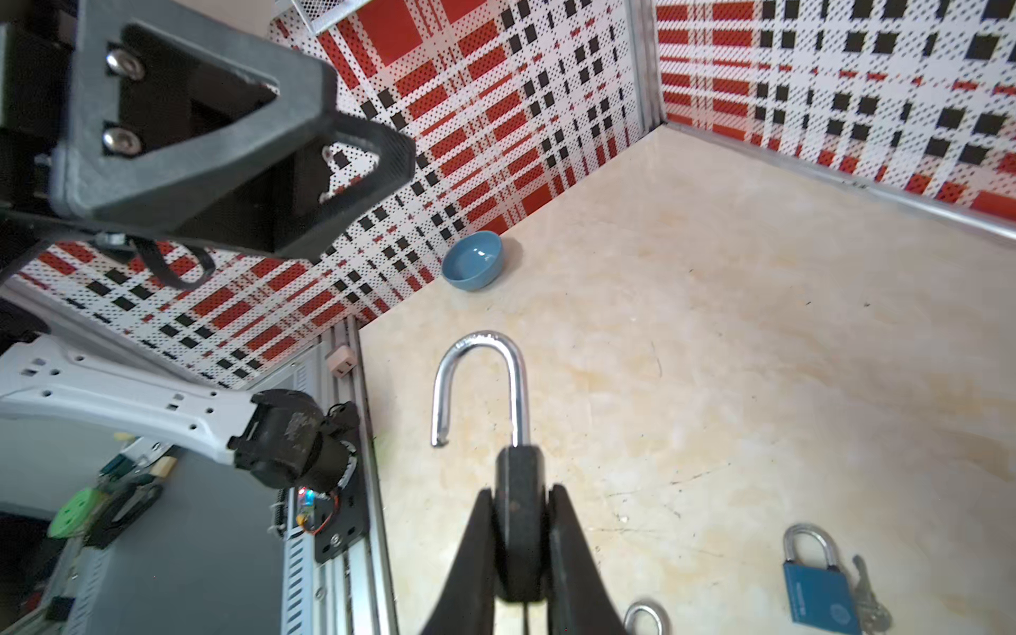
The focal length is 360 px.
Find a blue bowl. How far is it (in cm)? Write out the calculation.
Location: (472, 261)
Opposite edges: (447, 280), (502, 244)
Size in the image = √((502 - 447)² + (280 - 244)²) = 66 px
Real size ≈ 11.7 cm
Depth = focal length · real size / size in the image = 360 · 11.7 / 66 = 63.8 cm
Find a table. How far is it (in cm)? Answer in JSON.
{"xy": [770, 330], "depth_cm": 39.1}
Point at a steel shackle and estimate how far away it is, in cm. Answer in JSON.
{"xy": [518, 398], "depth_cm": 9.2}
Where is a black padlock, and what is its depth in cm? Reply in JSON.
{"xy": [519, 528], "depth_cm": 7.6}
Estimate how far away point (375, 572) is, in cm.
39.4
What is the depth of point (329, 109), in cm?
9.9
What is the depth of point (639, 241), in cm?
54.4
